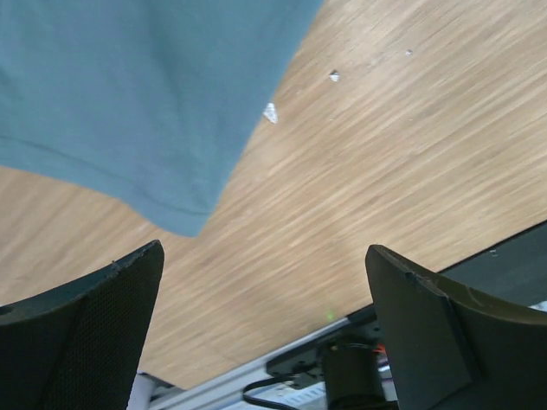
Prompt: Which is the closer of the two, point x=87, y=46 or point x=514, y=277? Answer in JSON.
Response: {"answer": "point x=87, y=46"}

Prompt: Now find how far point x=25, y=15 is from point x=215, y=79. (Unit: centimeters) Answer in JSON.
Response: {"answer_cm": 10.9}

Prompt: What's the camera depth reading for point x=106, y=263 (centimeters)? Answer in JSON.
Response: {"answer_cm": 31.0}

